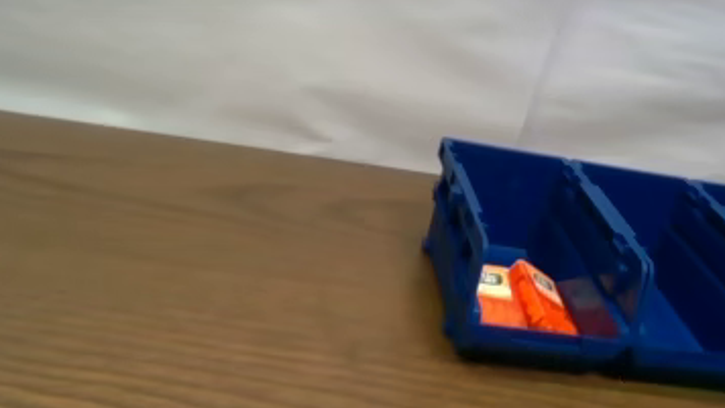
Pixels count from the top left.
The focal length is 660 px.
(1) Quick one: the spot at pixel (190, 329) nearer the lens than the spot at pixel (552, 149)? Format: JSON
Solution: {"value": true}
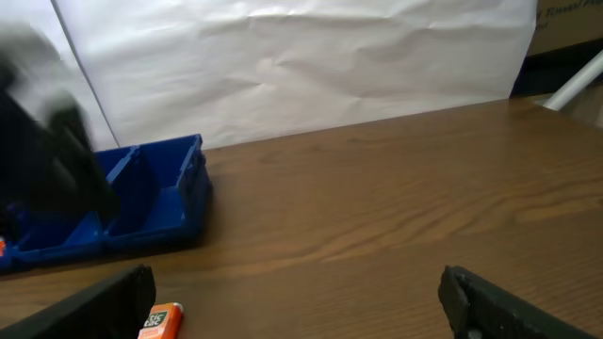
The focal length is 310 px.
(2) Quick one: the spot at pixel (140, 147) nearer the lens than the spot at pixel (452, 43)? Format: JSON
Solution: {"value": true}
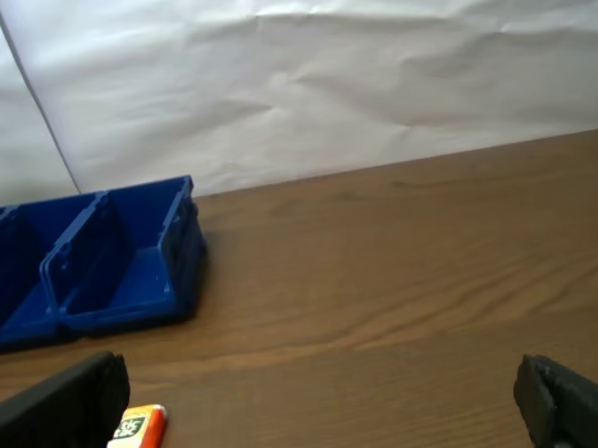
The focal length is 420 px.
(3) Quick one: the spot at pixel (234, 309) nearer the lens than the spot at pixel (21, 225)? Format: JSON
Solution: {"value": true}
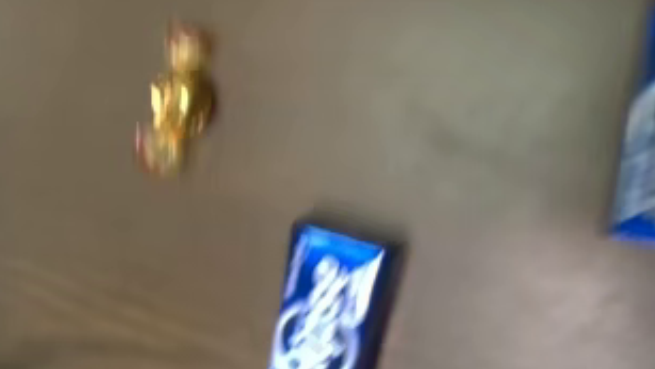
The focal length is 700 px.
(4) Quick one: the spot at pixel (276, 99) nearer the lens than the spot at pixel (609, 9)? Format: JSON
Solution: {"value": false}
